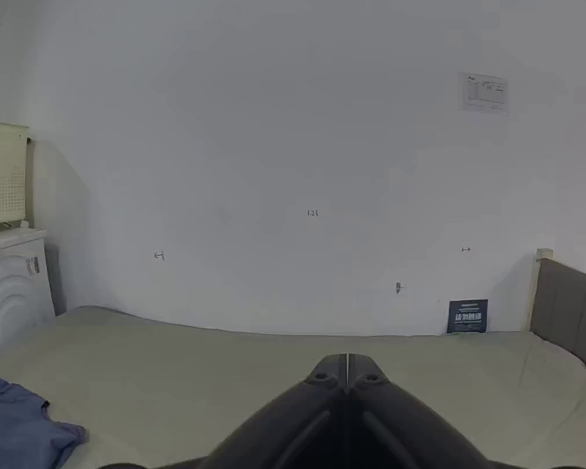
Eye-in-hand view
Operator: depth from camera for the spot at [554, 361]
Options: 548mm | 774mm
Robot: 774mm
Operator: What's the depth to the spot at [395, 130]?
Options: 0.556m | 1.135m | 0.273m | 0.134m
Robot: 1.135m
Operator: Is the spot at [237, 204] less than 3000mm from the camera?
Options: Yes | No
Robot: Yes
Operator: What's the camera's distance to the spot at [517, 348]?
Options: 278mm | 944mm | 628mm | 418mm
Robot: 944mm
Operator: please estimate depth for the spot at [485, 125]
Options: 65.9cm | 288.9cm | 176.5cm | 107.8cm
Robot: 107.8cm
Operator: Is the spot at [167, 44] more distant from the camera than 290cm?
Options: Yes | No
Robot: No
